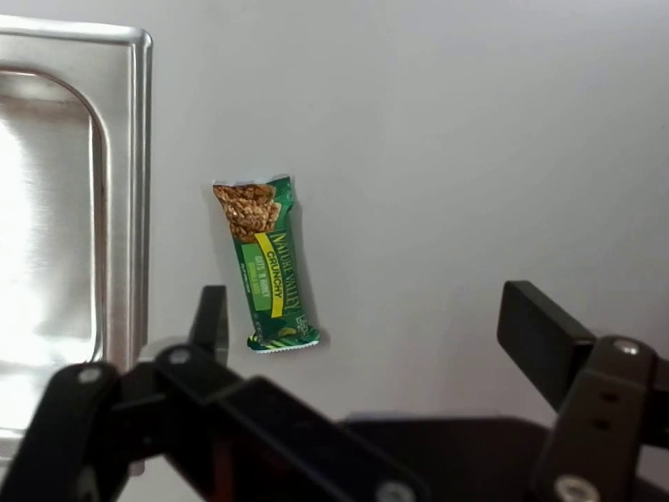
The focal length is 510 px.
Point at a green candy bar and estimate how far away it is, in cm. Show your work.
Location: (255, 203)
Edges: (251, 182), (282, 350)
Span in pixels = √((282 - 251)² + (350 - 182)²) = 171 px
Actual span ≈ 13.7 cm
Depth = focal length · actual span / span in pixels = 510 · 13.7 / 171 = 40.9 cm
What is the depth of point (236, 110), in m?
0.360
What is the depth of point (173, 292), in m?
0.405
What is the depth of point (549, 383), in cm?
13.3
